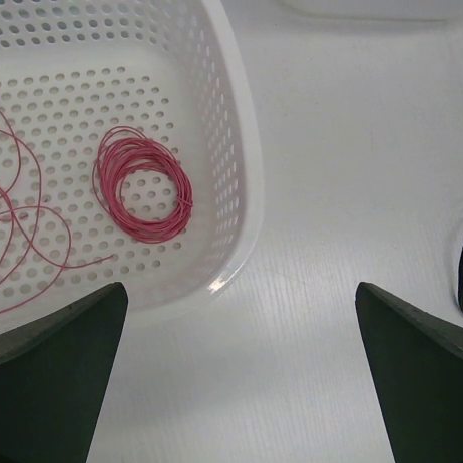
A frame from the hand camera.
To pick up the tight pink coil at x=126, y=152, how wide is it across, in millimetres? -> It measures about 63mm.
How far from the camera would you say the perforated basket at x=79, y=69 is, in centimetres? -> Depth: 31.0cm.
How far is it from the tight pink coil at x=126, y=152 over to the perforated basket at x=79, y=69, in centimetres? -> About 8.2cm, straight-line.
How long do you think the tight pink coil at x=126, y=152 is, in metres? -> Roughly 0.095m at its longest.
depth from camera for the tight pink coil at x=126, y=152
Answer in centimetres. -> 29.8cm, roughly.
